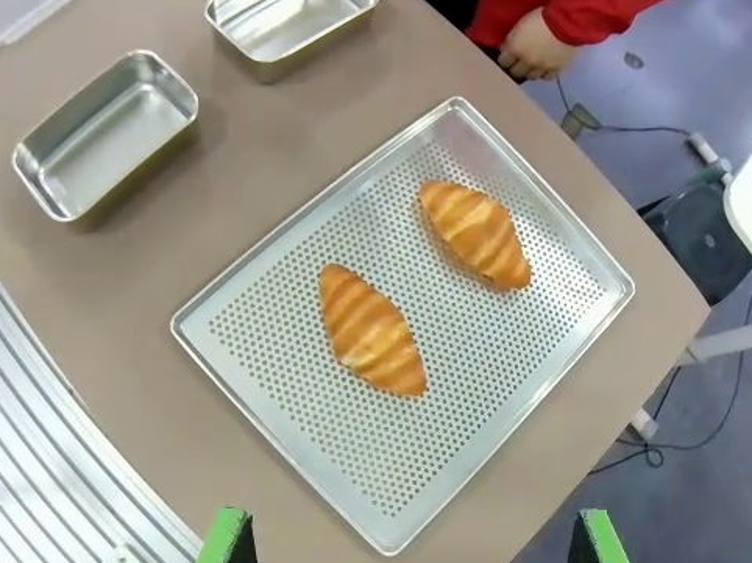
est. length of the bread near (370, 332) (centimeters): 13.6
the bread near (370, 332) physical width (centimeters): 7.0
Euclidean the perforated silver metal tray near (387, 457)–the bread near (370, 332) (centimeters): 12.3
